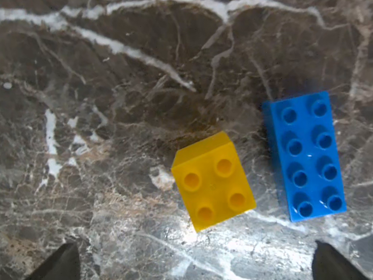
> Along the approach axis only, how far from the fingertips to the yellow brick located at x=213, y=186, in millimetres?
31
